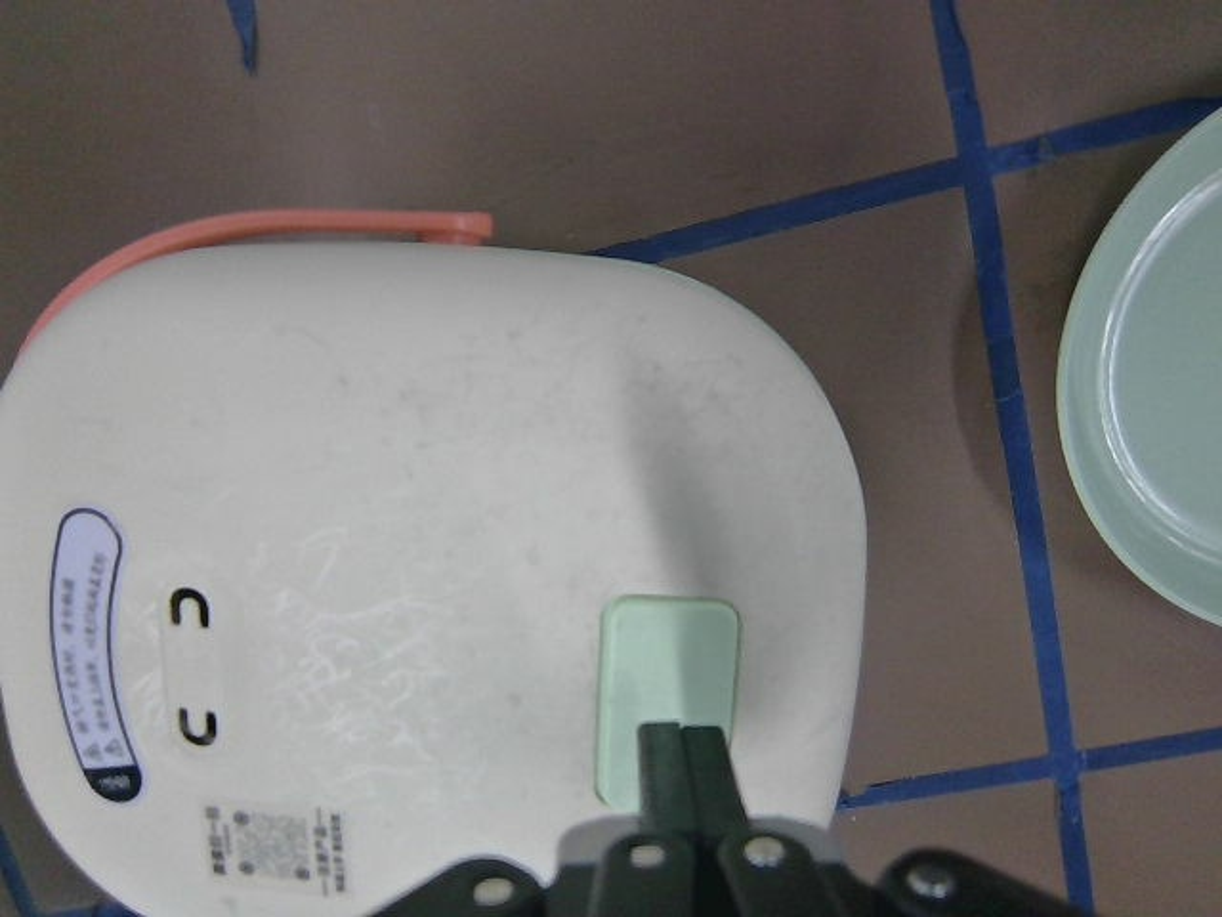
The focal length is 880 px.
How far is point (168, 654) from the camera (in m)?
0.176
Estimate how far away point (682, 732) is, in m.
0.153
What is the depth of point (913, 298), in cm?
32.7
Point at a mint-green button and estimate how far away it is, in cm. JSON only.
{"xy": [663, 669], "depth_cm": 16.8}
